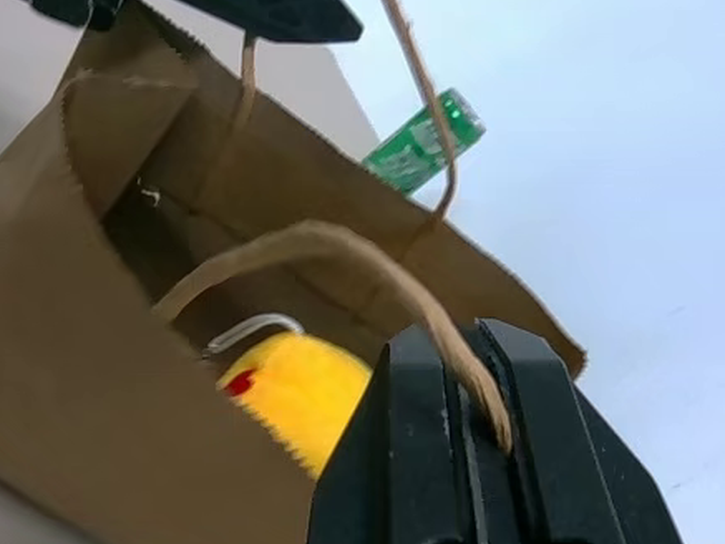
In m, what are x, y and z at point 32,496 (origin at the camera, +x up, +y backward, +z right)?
(-0.073, -0.216, -0.107)

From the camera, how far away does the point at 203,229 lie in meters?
0.301

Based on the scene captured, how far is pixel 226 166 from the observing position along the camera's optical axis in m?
0.283

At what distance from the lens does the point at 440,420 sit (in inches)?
2.58

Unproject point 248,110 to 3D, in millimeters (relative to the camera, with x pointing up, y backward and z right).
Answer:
(64, -262, -45)

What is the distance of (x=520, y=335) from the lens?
7.8 centimetres

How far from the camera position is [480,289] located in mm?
298

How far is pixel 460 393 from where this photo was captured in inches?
2.74

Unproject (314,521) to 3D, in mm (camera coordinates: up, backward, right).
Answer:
(-23, -59, -4)

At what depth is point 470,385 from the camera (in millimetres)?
69

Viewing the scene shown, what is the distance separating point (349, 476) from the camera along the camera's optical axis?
2.46 inches

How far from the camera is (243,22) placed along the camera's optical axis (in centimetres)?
22.7
